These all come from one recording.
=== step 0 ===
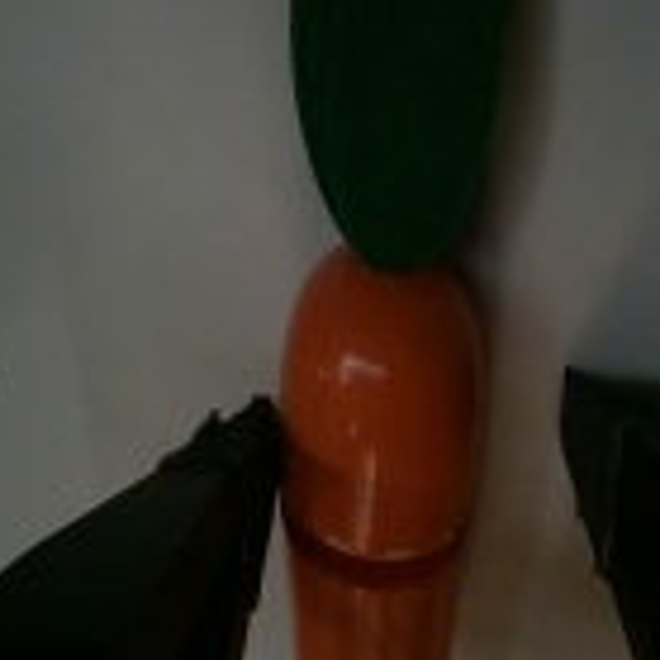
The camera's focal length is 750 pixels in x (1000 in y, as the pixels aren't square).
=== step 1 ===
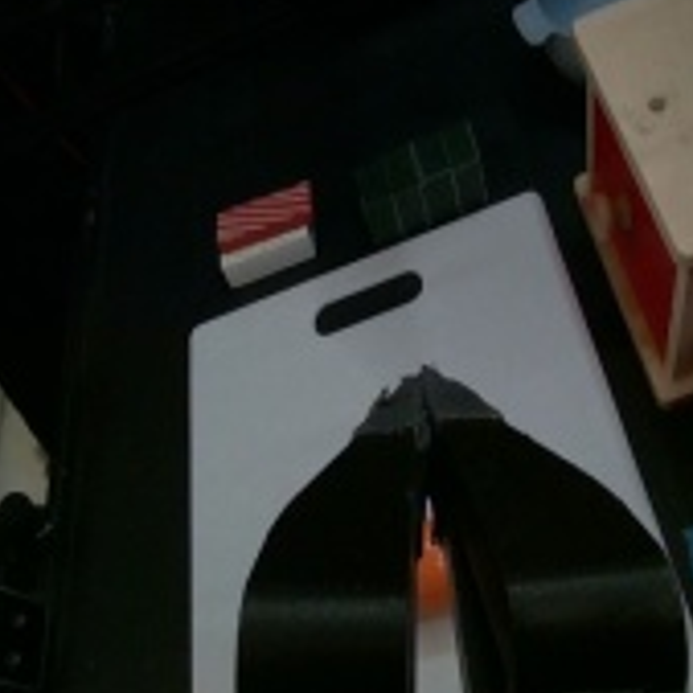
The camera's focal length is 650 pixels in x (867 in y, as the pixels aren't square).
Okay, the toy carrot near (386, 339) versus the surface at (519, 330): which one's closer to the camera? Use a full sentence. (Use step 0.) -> Between the toy carrot near (386, 339) and the surface at (519, 330), the one more in the foreground is the toy carrot near (386, 339).
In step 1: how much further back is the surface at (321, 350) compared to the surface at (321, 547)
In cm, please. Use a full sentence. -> From the viewpoint, the surface at (321, 350) is farther than the surface at (321, 547) by approximately 41.9 centimetres.
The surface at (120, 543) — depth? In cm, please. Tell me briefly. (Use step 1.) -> The surface at (120, 543) sits 47.9 centimetres from the camera.
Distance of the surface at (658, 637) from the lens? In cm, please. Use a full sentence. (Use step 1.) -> Looking through the camera, the surface at (658, 637) is about 6.9 centimetres away.
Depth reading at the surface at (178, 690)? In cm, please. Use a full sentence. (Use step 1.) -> Along the camera's viewing axis, the surface at (178, 690) is 41.1 centimetres out.
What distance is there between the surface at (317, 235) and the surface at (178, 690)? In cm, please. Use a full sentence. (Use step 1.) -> A straight line from the surface at (317, 235) to the surface at (178, 690) would be 28.9 centimetres long.
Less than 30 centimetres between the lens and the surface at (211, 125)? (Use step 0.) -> Yes
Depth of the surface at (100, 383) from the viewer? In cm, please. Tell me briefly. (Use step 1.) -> The depth of the surface at (100, 383) is 56.4 centimetres.
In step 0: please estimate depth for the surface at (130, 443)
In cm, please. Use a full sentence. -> The surface at (130, 443) appears at a camera distance of 24.4 centimetres.
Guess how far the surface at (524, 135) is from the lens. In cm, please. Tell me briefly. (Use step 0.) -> The surface at (524, 135) is at a depth of 14.4 centimetres.
